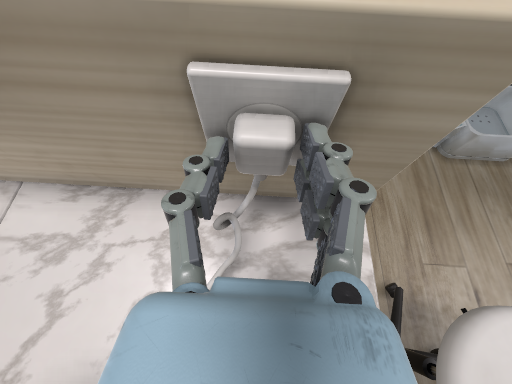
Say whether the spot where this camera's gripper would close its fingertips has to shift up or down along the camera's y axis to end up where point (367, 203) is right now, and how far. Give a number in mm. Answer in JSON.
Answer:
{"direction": "down", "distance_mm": 27}

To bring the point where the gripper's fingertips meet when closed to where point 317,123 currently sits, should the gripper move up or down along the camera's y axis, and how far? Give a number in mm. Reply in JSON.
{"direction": "up", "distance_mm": 19}

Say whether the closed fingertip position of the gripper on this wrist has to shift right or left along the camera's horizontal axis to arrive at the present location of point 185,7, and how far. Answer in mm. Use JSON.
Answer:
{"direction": "left", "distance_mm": 34}

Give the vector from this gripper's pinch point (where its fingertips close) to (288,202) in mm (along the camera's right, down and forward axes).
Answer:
(35, 35, 123)

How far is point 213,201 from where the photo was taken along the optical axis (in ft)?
0.389

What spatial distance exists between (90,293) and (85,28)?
0.231 metres

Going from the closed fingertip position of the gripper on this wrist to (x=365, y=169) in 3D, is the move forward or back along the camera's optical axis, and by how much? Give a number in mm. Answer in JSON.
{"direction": "forward", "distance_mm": 55}

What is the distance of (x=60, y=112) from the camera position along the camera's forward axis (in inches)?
6.02

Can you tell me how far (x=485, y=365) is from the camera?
369mm

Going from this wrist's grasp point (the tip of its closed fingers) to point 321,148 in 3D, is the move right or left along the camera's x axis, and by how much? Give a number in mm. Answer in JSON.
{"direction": "right", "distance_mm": 30}

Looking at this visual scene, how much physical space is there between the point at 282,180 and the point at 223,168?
10.1cm

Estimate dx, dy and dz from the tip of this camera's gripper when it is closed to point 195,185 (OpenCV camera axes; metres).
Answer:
(-0.035, 0.019, -0.036)

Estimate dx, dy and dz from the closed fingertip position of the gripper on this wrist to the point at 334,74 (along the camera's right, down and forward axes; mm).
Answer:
(34, -36, -34)

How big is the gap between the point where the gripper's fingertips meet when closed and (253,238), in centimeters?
12.8

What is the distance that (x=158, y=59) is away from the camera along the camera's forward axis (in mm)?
113

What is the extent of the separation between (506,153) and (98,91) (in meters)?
1.737

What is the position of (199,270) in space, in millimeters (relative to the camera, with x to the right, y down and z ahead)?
(-21, 29, 81)

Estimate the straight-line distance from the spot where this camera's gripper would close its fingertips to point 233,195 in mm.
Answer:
131

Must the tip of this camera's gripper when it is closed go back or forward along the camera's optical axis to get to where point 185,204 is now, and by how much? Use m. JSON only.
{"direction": "back", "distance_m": 0.047}

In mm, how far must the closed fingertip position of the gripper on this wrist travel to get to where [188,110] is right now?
58
